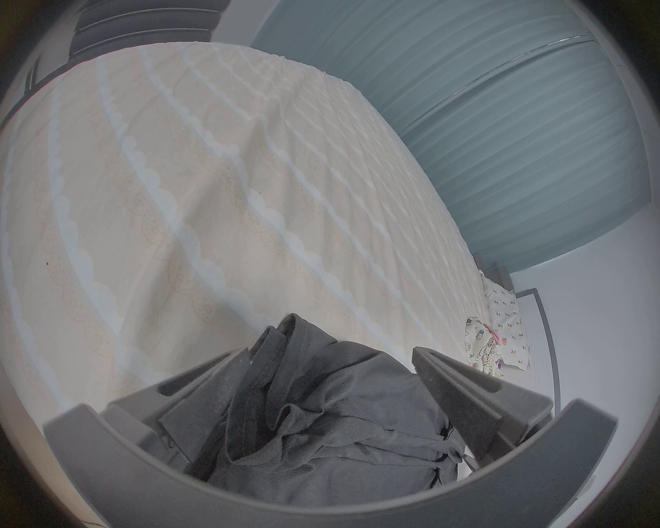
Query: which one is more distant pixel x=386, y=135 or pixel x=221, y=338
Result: pixel x=386, y=135
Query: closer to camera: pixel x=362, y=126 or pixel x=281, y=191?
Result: pixel x=281, y=191
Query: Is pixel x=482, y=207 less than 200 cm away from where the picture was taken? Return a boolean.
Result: True
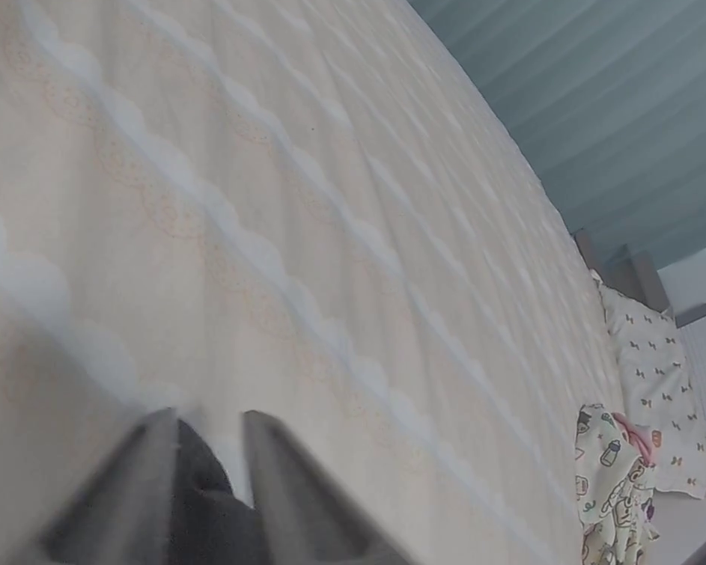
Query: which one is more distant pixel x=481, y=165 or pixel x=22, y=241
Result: pixel x=481, y=165
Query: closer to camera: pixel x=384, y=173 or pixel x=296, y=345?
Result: pixel x=296, y=345
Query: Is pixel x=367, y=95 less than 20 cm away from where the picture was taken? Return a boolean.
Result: False
